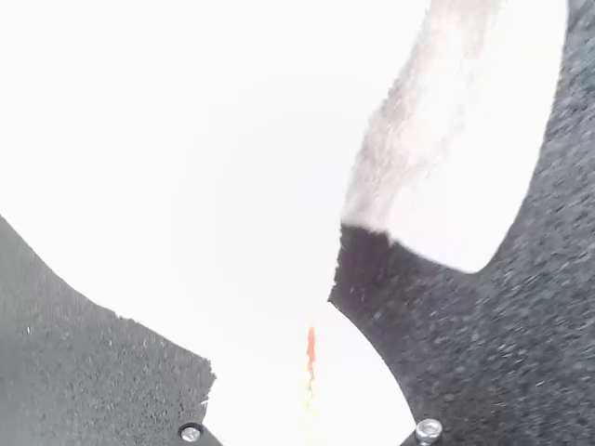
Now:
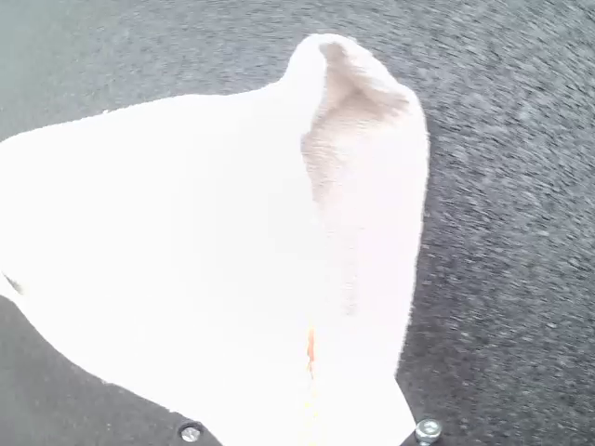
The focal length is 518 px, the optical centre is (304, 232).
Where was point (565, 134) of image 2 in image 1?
out of view
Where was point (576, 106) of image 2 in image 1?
out of view
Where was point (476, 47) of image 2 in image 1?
out of view
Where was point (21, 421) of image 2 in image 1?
out of view
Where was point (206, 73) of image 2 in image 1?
out of view
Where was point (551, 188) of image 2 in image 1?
out of view
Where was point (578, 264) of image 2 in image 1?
out of view
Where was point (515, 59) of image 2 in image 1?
out of view
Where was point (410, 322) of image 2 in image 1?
[559, 61]
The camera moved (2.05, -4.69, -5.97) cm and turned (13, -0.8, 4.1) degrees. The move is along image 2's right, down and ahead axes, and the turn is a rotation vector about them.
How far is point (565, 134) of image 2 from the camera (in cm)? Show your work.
In image 1: out of view, so can't triangulate
Depth by eye ≈ 13.5 cm
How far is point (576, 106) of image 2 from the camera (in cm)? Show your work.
In image 1: out of view, so can't triangulate
Depth by eye ≈ 13.3 cm
